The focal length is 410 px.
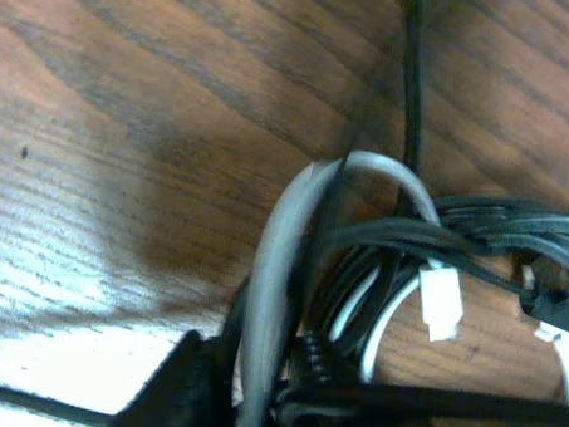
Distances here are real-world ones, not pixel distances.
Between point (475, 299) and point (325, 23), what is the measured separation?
97 millimetres

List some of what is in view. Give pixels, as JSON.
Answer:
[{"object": "pale grey-white cable", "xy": [276, 279]}]

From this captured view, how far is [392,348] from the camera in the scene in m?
0.13

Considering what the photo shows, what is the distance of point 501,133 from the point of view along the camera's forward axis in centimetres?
12.8

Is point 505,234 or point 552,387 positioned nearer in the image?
point 505,234

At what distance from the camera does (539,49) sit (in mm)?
126

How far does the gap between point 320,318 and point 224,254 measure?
34mm

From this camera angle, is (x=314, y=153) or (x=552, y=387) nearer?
(x=314, y=153)

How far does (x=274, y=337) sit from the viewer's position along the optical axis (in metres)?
0.09

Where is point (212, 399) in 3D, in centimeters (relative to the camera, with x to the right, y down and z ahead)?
(-1.1, 2.9, 6.4)

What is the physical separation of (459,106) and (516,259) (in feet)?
0.17

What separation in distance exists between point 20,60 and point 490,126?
0.426 ft

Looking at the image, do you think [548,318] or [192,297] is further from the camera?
[548,318]

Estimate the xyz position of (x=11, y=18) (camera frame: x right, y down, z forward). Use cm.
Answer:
(-6.5, -4.6, 9.1)

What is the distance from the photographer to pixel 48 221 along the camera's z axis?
10.1cm

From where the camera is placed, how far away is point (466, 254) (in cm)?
12.5

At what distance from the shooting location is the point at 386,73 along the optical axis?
0.379 ft

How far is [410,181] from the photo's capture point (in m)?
0.12
